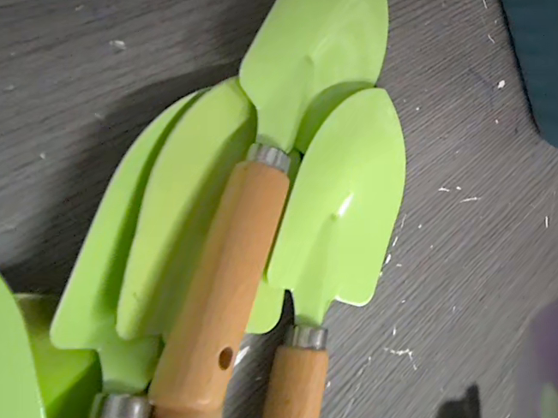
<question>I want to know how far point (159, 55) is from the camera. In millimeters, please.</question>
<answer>225 mm</answer>
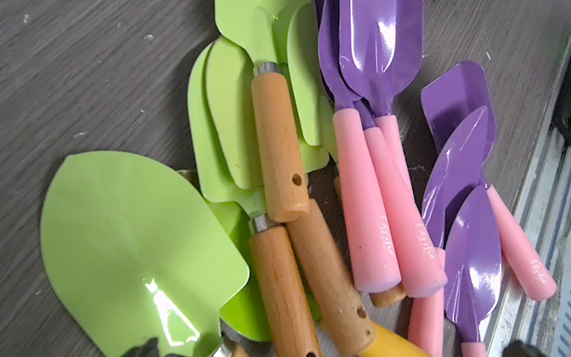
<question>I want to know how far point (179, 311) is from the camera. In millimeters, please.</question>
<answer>178 mm</answer>
